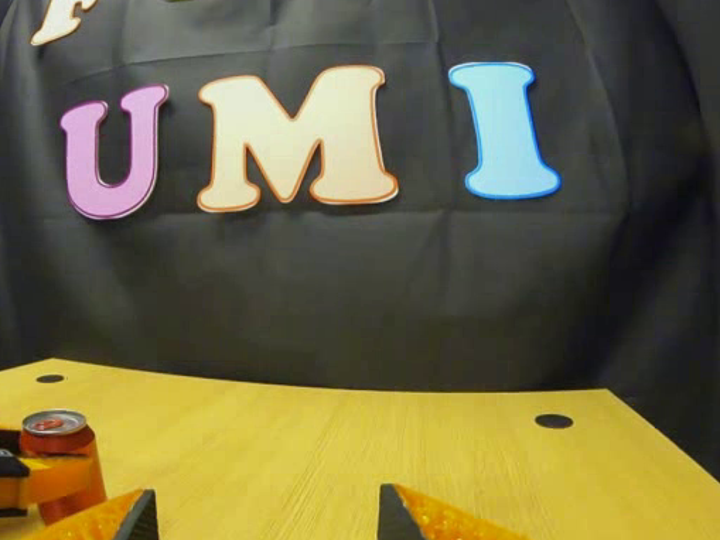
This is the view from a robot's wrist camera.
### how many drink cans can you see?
just one

### What depth does the camera see the spot at pixel x=28, y=489 at in centimetres?
approx. 19.2 cm

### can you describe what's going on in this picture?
a light wooden table stands in front of a black cloth backdrop with big colorful letters on it, including a purple u, a cream m and a blue i. a red can is at the left of the table with an orange and black gripper-like thing around it. two more orange and black finger tips poke in from the bottom edge.

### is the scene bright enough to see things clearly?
yeah, it's well lit

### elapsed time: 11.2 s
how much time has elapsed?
11.2 s

